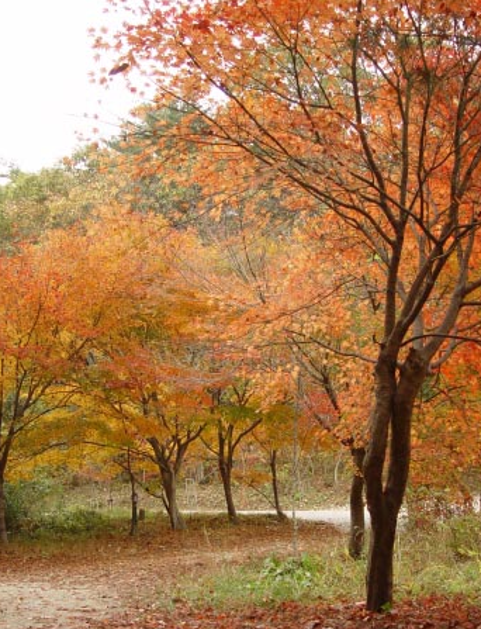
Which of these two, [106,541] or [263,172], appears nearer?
[263,172]

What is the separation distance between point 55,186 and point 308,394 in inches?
792

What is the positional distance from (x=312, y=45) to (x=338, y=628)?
5.05m

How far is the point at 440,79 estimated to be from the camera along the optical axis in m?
6.77

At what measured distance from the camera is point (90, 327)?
16.0m

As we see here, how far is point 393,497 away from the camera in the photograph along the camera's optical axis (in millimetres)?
7596

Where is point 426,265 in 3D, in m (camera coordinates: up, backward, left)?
(0.43, -7.17, -1.63)

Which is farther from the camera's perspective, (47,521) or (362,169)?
(47,521)

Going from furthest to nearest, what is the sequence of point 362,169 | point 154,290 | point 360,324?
point 154,290 → point 360,324 → point 362,169

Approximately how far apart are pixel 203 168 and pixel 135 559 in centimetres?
1035

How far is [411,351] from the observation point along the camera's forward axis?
7.59 m

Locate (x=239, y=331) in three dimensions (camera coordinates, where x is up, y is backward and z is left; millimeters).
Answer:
(-194, -9306, 9)

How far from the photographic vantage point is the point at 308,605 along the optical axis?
28.7ft

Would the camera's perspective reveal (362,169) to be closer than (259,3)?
No

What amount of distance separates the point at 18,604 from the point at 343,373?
18.1 feet

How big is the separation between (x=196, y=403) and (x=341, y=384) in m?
4.67

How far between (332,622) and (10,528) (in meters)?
12.5

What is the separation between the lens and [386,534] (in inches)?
300

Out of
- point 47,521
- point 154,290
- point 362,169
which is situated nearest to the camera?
point 362,169

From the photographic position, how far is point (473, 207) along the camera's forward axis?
24.2ft

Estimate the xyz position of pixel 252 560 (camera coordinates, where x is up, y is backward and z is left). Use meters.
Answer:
(-4.19, -13.62, -0.21)

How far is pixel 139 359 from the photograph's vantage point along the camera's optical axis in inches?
635

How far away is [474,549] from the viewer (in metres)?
11.8
